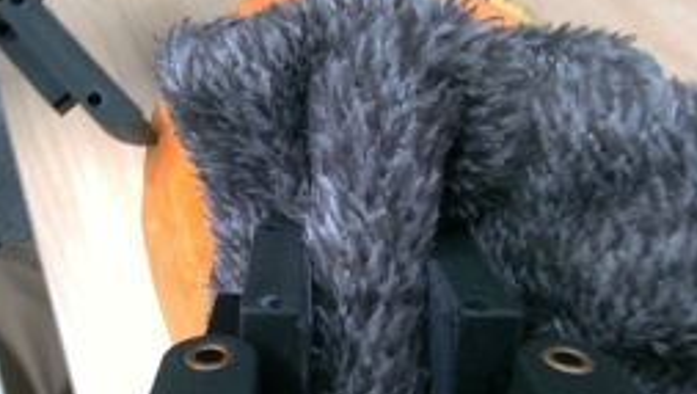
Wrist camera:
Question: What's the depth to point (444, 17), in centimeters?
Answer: About 8 centimeters.

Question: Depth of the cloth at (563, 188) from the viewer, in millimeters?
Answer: About 89 millimeters.

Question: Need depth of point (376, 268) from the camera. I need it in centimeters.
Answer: About 8 centimeters.

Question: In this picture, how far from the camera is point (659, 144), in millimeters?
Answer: About 87 millimeters.

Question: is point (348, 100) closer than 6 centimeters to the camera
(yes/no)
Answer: No.

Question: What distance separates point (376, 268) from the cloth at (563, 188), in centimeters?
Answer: About 3 centimeters.

